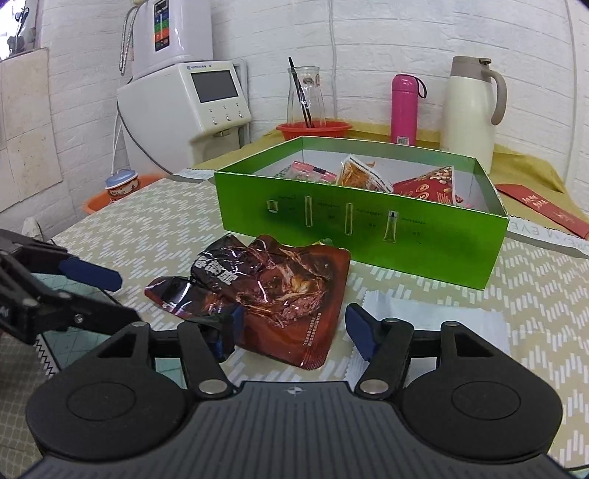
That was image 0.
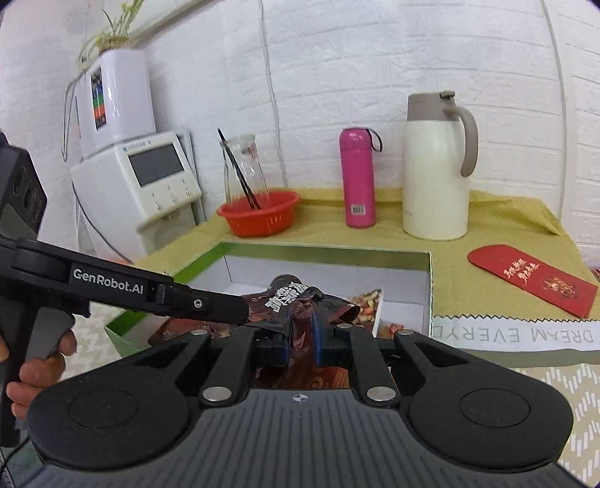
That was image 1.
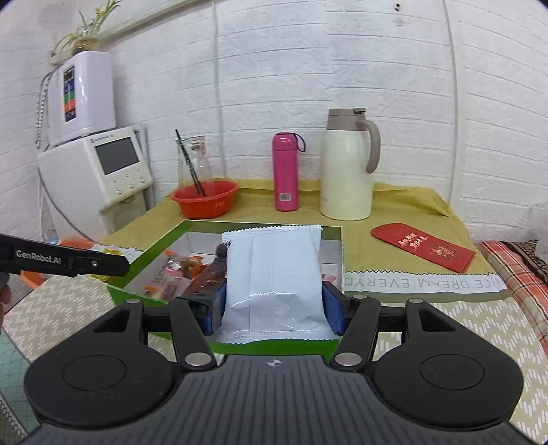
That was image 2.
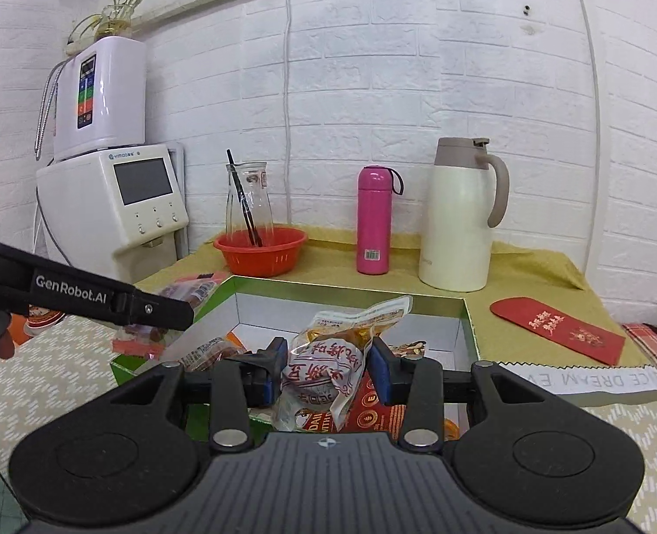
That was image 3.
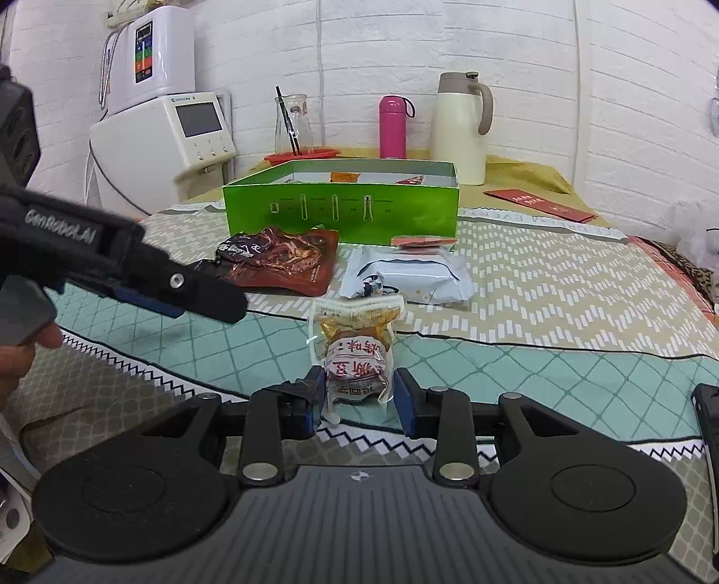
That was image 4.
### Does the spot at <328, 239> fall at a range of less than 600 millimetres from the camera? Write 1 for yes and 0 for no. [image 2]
1

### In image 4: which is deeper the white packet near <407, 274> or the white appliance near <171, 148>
Looking at the white packet near <407, 274> and the white appliance near <171, 148>, the one further back is the white appliance.

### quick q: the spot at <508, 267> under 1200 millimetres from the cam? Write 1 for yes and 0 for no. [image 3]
1

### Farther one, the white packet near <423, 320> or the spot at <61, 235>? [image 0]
Given the white packet near <423, 320> and the spot at <61, 235>, the farther one from the lens is the spot at <61, 235>.

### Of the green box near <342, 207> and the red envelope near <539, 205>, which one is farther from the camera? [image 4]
Of the red envelope near <539, 205> and the green box near <342, 207>, the one with the larger depth is the red envelope.

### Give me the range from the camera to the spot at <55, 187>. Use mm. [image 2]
The range from the camera to the spot at <55, 187> is 662 millimetres.

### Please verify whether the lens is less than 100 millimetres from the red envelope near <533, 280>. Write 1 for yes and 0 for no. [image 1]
0

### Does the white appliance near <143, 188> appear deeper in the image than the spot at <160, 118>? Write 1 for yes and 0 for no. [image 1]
0

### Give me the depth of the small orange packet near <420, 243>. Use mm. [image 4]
The range from the camera to the small orange packet near <420, 243> is 278 millimetres.

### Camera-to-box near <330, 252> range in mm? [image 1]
Relative to the camera, the box near <330, 252> sits at a depth of 321 millimetres.

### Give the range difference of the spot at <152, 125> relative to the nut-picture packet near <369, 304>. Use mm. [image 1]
How much farther the spot at <152, 125> is than the nut-picture packet near <369, 304> from the camera: 460 millimetres.

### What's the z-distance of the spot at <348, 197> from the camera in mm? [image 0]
The camera is separated from the spot at <348, 197> by 216 millimetres.

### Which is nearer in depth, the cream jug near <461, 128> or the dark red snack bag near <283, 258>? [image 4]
Between the dark red snack bag near <283, 258> and the cream jug near <461, 128>, the nearer to the camera turns out to be the dark red snack bag.

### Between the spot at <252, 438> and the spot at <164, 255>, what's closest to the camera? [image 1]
In the comparison between the spot at <252, 438> and the spot at <164, 255>, the closer to the camera is the spot at <252, 438>.

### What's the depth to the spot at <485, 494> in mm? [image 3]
The camera's distance to the spot at <485, 494> comes out to 37 millimetres.

